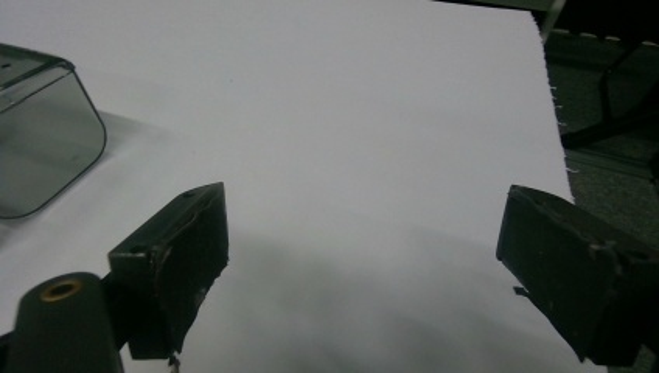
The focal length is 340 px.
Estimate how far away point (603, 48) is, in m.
1.674
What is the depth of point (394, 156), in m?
0.183
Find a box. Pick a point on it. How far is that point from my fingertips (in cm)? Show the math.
Where the fingertips would meet: pixel (355, 212), depth ≈ 11.2 cm
Box: pixel (42, 132), depth ≈ 14.3 cm
Forward = object depth - fingertip depth = 14.3 - 11.2 = 3.1 cm
Right of the fingertips ≈ -13.1 cm
Down from the fingertips ≈ -3.1 cm
Distance = √(forward² + right² + down²) = √(3.1² + (-13.1)² + (-3.1)²) = 13.8 cm
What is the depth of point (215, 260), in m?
0.085
